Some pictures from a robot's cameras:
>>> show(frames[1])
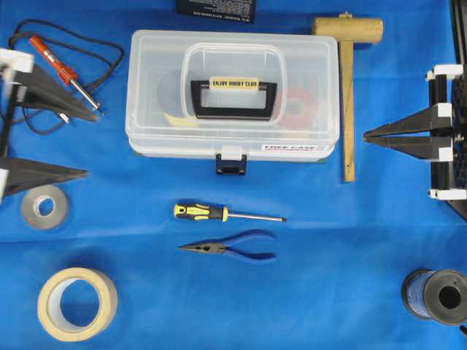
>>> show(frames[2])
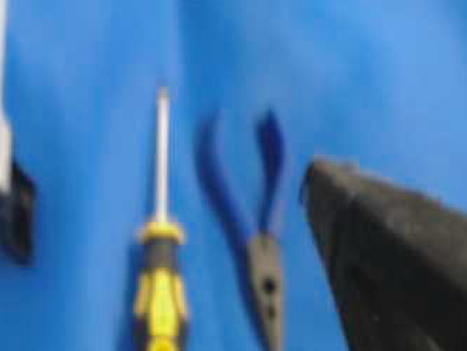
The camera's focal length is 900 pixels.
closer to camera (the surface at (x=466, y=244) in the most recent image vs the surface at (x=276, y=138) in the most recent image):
surface at (x=466, y=244) in the most recent image
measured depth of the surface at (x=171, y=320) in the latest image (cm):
42.2
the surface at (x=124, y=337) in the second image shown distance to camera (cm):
43.6
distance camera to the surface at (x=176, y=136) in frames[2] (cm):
50.7
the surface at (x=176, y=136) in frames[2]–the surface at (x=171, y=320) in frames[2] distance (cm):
12.4
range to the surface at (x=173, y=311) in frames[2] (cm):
42.5
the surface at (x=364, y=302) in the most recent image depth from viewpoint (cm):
14.3
